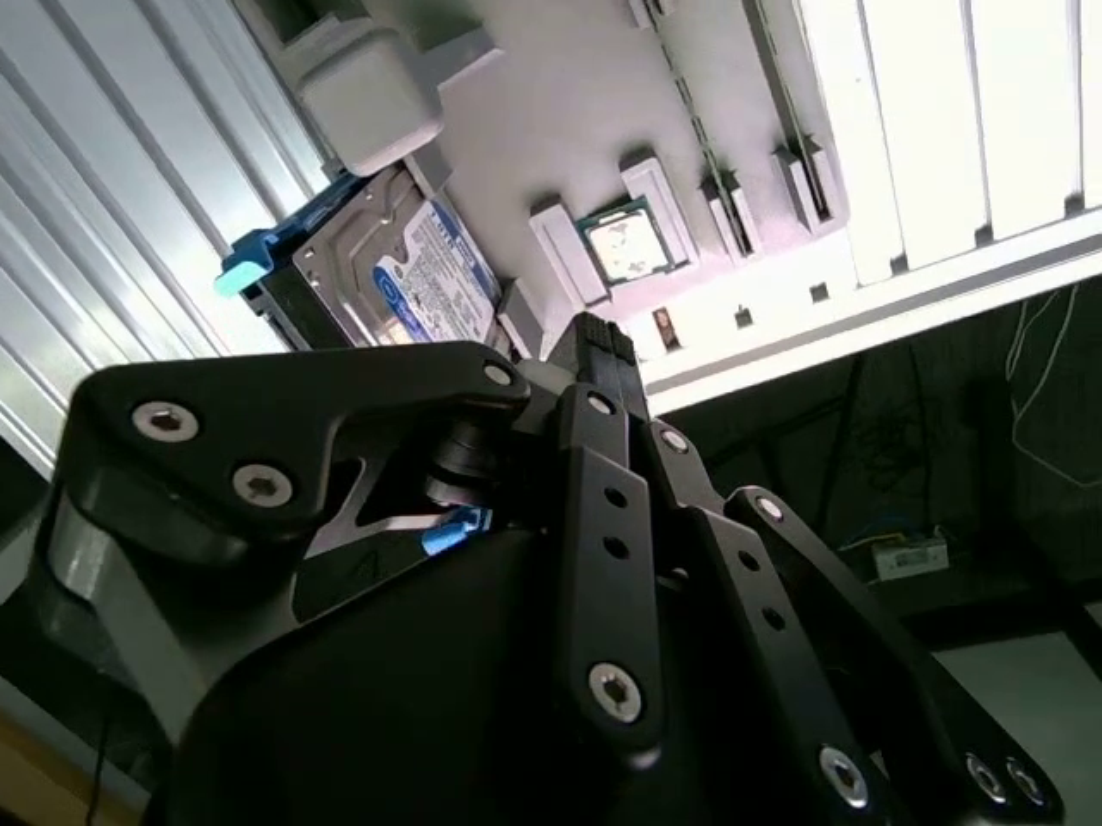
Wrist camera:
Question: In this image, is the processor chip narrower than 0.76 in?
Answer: no

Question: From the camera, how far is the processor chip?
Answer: 12.8 in

